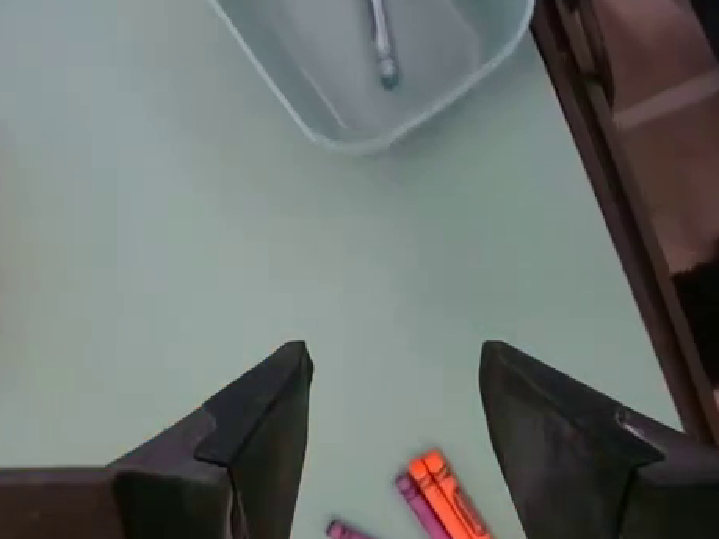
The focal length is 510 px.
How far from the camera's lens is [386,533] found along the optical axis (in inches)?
10.36

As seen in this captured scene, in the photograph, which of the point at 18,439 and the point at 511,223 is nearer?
the point at 511,223

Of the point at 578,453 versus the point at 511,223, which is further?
the point at 511,223

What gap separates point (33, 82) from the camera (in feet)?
0.93

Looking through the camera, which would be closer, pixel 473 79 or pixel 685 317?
pixel 473 79

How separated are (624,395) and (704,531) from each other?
0.738ft

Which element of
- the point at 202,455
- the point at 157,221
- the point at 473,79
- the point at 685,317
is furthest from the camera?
the point at 157,221

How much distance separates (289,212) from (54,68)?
15.9 centimetres

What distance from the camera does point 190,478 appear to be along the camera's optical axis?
50 mm

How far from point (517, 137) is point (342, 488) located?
0.659 ft

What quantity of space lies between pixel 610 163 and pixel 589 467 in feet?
0.71

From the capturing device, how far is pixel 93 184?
0.28 metres

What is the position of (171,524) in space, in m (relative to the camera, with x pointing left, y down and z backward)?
(0.016, 0.022, -0.043)

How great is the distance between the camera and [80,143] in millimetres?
280

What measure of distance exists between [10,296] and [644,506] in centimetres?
32.9

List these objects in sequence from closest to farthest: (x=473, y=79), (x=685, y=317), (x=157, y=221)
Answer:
(x=473, y=79) < (x=685, y=317) < (x=157, y=221)

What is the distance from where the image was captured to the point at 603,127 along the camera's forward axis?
245 millimetres

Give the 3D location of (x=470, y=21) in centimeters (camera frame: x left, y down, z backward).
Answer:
(-5.2, -11.6, -24.0)

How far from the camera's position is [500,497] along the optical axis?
10.07 inches

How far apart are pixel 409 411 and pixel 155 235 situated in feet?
0.54

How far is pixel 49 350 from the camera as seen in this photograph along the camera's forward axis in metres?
0.28

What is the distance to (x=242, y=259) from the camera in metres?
0.27

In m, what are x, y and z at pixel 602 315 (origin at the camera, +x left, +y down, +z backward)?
(-0.118, 0.023, -0.248)
